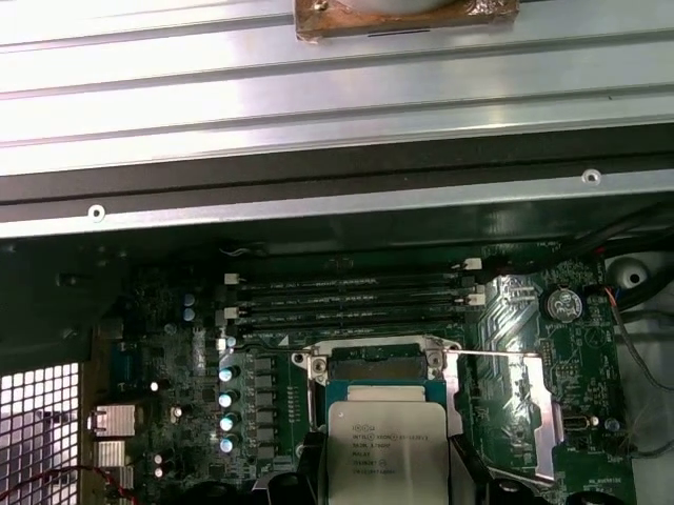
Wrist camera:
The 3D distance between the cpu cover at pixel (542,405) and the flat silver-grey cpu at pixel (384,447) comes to 4.0in.
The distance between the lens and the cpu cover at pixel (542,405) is 7.7in.
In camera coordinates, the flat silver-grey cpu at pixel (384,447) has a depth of 5.4in.
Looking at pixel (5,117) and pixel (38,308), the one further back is pixel (5,117).
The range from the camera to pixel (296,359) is 10.1in.
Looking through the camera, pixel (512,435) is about 9.6in away.
